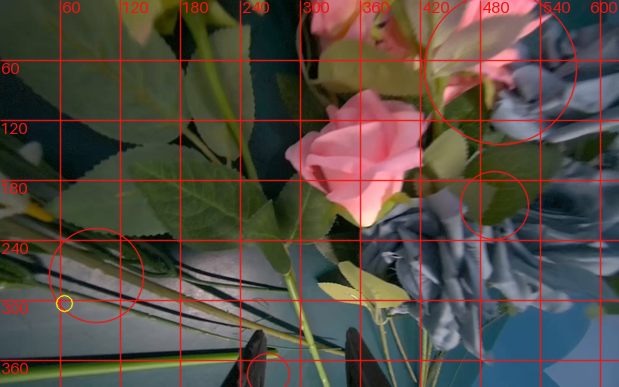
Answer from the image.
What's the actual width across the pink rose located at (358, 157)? Approx. 5 centimeters
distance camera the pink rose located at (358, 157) Approx. 9 centimeters
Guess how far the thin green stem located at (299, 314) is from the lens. Approx. 15 centimeters
